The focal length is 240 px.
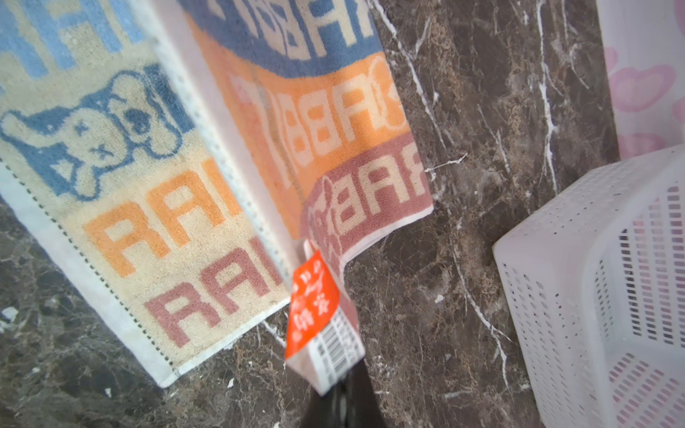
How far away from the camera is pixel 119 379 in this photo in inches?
6.78

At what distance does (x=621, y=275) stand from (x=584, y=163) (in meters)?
0.165

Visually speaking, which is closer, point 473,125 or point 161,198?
point 161,198

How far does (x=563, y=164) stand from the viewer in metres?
0.301

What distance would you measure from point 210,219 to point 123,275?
0.066 m

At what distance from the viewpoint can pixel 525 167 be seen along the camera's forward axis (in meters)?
0.280

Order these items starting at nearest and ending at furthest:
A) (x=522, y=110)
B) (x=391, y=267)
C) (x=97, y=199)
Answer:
1. (x=97, y=199)
2. (x=391, y=267)
3. (x=522, y=110)

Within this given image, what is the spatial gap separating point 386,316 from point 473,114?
0.214 meters

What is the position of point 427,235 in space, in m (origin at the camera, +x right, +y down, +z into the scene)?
(0.089, 0.020, 0.245)

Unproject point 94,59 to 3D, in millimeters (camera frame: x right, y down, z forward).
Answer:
(-154, -91, 149)

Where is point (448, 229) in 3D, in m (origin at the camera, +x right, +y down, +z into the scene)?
(0.113, 0.014, 0.253)

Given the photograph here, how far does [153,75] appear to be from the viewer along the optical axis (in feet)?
0.517

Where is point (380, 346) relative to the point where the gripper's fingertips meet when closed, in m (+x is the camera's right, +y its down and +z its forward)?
(0.041, 0.073, 0.146)

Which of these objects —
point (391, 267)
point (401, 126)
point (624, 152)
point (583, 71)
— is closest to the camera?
point (401, 126)

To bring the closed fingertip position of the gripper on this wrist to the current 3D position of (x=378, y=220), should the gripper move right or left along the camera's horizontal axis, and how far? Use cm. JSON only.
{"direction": "right", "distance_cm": 3.5}

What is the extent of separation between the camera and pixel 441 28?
0.227 meters

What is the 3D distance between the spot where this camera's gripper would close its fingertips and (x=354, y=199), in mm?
129

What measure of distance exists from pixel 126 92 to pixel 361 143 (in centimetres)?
16.6

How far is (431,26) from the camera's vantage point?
0.223 metres

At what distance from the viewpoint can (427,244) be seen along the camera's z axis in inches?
9.68

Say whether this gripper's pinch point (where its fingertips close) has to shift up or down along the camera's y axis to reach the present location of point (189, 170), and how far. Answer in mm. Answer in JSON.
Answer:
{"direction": "up", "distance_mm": 80}

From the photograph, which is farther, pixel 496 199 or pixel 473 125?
pixel 496 199

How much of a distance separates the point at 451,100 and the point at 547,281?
0.176m

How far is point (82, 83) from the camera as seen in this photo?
0.486 feet

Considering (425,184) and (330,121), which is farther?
(425,184)

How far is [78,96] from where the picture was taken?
5.83 inches

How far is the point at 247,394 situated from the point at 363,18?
0.308 meters
